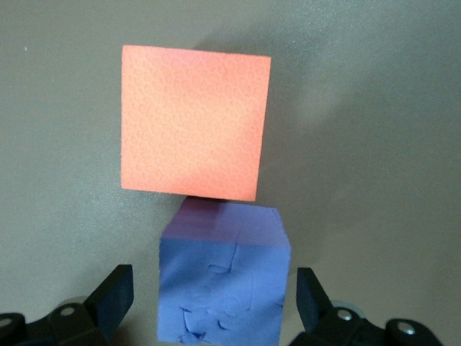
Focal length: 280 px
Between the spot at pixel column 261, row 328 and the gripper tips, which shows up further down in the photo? the spot at pixel column 261, row 328
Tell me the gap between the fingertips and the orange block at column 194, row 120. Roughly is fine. approx. 4 in
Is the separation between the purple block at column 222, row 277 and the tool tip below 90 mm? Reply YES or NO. YES
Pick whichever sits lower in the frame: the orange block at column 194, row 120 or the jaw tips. the jaw tips
